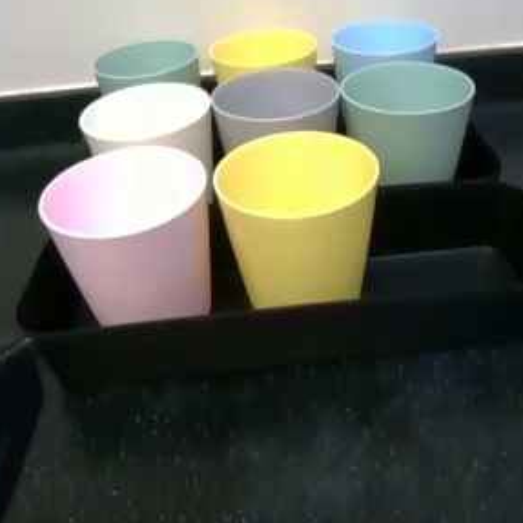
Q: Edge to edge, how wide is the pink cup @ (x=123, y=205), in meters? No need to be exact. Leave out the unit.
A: 0.06
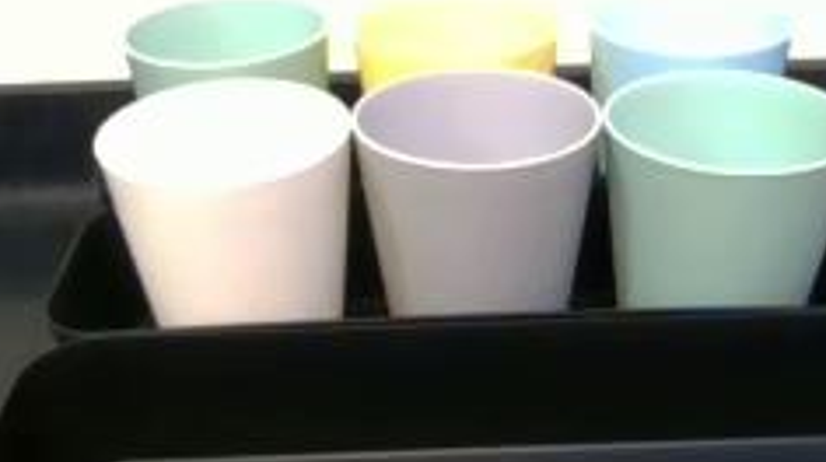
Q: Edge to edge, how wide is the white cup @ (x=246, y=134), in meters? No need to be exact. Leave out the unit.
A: 0.07
